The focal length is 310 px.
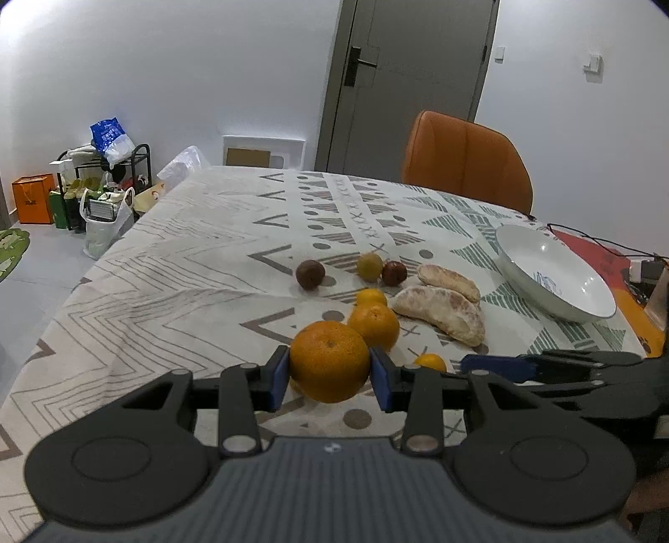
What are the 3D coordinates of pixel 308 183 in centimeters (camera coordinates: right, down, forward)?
(-4.2, -14.6, 50.1)

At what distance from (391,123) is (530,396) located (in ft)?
5.88

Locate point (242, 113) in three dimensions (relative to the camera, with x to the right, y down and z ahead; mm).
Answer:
(-505, -869, 1506)

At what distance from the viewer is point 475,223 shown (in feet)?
1.56

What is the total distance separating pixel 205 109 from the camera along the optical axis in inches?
57.40

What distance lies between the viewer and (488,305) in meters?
0.30

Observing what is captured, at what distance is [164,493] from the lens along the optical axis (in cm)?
3.9

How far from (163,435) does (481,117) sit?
198.2 cm

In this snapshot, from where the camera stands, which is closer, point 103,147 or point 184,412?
point 184,412

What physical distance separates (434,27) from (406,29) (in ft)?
0.57

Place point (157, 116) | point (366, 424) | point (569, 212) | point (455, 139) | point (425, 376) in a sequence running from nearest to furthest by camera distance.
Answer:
point (425, 376) < point (366, 424) < point (455, 139) < point (569, 212) < point (157, 116)

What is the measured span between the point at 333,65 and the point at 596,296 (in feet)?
5.26

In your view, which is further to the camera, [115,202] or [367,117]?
[367,117]

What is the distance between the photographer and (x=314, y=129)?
160.3cm

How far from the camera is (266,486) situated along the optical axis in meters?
0.04

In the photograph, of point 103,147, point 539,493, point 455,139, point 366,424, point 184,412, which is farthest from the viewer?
point 103,147

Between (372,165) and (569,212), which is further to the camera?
(372,165)

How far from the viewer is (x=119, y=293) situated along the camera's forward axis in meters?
0.22

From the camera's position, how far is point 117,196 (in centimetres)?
127.8

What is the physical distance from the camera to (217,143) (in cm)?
157.4

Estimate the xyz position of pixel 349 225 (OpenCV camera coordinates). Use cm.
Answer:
(1.9, -5.8, 39.0)

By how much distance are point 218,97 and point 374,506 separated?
1828 millimetres

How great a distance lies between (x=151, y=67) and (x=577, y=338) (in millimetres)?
2051
